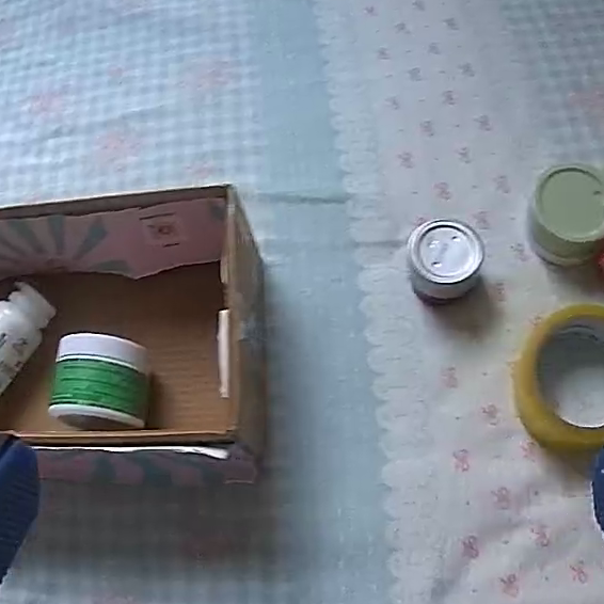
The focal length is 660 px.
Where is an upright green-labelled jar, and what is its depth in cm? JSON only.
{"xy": [99, 380], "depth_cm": 41.5}
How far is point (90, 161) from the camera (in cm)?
57.7
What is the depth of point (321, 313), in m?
0.488
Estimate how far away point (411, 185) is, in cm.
52.2
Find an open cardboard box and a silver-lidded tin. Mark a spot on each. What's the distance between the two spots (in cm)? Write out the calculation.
Open cardboard box: at (249, 316), depth ≈ 43.7 cm
Silver-lidded tin: at (446, 259), depth ≈ 45.4 cm
Offset across the image ≈ 14.2 cm
Depth offset = 45.4 − 43.7 = 1.7 cm
Total distance = √(offset across the image² + depth offset²) = √(14.2² + 1.7²) = 14.3 cm
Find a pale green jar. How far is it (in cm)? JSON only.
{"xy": [571, 215], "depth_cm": 45.2}
